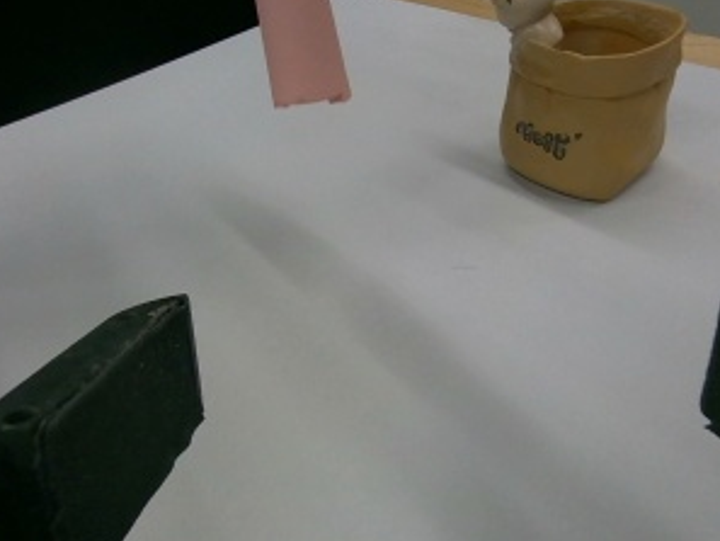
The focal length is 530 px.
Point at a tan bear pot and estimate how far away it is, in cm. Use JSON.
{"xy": [583, 127], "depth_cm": 24.4}
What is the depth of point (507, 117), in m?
0.280
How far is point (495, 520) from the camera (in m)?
0.167
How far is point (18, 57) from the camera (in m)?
0.516
